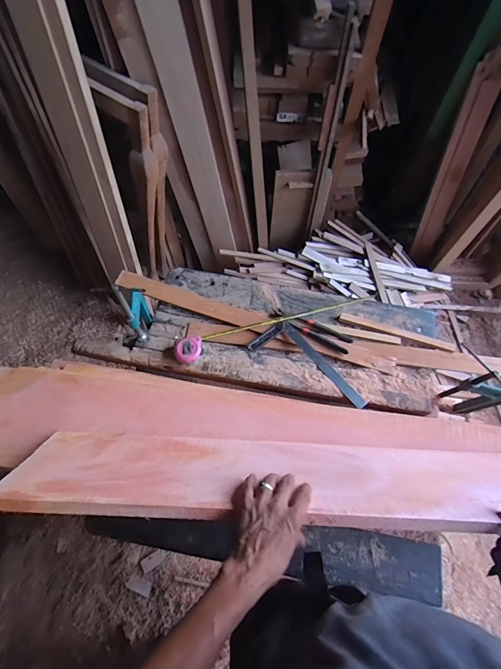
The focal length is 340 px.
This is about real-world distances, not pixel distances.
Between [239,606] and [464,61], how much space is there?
64.28 inches

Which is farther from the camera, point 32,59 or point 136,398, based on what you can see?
point 32,59

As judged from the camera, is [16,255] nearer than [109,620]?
No

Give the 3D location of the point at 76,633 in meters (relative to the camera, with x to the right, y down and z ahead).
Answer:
(-0.605, 1.040, 1.168)

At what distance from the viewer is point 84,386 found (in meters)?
0.727

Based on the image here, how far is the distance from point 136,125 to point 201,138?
0.232m

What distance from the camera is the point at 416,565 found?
0.725 meters

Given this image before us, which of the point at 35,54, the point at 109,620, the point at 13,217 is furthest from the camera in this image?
the point at 13,217

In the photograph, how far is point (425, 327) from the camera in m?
0.973

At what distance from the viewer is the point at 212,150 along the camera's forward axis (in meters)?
1.218

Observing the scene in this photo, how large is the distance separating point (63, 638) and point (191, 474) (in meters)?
1.145

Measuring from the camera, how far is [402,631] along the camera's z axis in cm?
30.0

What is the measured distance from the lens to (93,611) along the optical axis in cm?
119.8

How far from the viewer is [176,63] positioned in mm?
989

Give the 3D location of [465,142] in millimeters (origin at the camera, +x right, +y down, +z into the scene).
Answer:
(820, -729, 1307)

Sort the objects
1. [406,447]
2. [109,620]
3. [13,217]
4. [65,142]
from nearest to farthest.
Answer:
[406,447], [65,142], [109,620], [13,217]

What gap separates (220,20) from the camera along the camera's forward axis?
0.987 metres

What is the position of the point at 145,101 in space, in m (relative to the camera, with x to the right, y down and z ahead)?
(-0.311, -0.685, 1.020)

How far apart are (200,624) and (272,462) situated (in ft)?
0.888

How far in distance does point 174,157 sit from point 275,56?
18.29 inches

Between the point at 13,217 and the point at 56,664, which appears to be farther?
the point at 13,217

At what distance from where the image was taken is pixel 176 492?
1.695 feet

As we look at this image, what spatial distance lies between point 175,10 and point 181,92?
18.7 cm
